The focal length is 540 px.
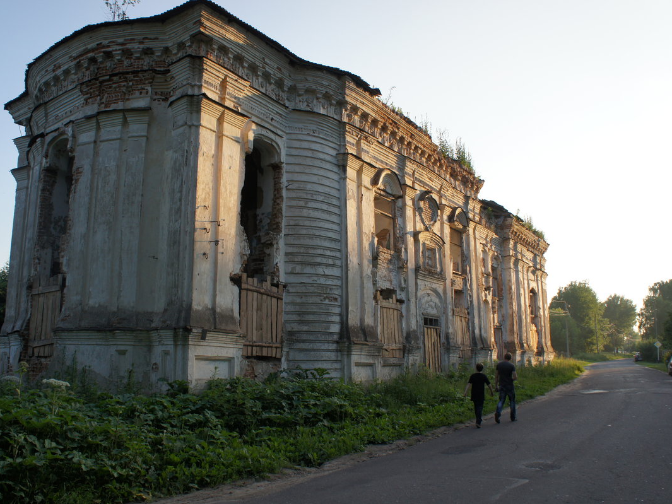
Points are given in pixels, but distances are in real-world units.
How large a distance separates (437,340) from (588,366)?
128ft

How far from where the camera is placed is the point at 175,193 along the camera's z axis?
1101cm

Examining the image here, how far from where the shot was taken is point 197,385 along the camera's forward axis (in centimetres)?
1001

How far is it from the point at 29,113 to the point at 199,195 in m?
7.87

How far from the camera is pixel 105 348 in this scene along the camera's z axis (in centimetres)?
1051

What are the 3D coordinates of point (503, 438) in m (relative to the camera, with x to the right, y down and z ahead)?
(2.89, 3.22, 9.31)

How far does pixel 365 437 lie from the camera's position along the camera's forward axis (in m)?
8.99

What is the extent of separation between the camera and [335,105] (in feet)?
48.5

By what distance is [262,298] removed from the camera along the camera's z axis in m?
12.2

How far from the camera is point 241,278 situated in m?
11.5

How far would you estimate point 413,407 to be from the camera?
12371 mm

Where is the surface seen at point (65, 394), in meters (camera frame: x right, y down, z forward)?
(-3.59, 1.89, 7.06)

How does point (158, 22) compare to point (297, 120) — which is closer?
point (158, 22)

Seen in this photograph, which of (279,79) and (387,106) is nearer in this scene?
(279,79)

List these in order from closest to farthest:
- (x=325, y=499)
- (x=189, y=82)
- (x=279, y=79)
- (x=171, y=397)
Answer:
1. (x=325, y=499)
2. (x=171, y=397)
3. (x=189, y=82)
4. (x=279, y=79)

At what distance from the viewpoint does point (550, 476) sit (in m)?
6.30

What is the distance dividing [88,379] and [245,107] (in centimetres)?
679

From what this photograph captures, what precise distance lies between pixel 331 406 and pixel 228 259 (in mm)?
3738

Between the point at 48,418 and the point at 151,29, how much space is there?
9.27 meters

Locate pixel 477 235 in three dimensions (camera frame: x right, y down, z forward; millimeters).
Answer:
(6136, -709, 23288)

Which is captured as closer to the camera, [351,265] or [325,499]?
[325,499]

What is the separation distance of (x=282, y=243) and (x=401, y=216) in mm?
5364

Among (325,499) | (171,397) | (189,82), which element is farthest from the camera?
(189,82)
